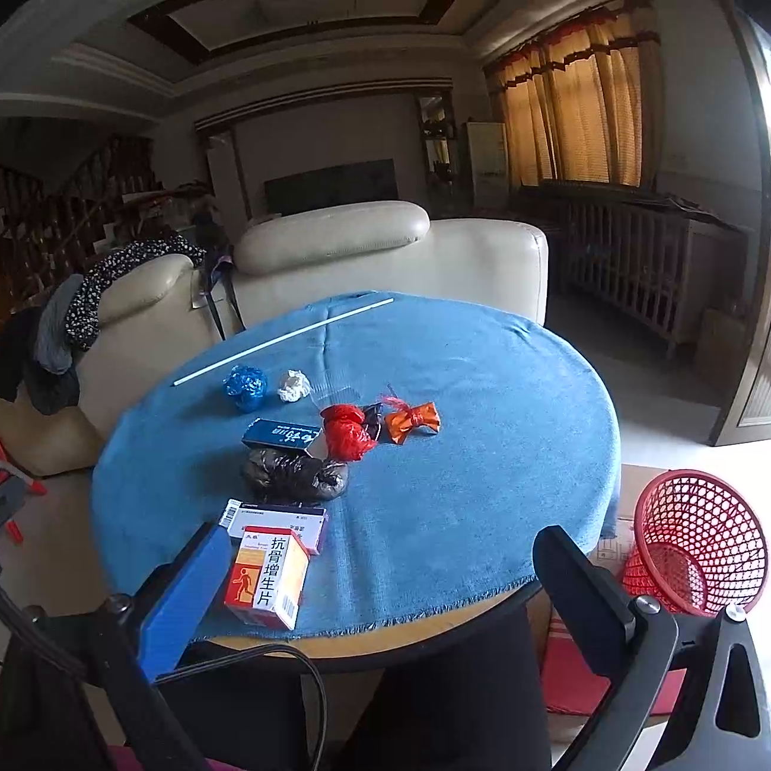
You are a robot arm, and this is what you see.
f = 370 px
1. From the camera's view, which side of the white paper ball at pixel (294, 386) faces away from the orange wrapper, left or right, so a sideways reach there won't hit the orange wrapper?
Left
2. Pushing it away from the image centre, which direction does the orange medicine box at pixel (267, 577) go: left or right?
Left
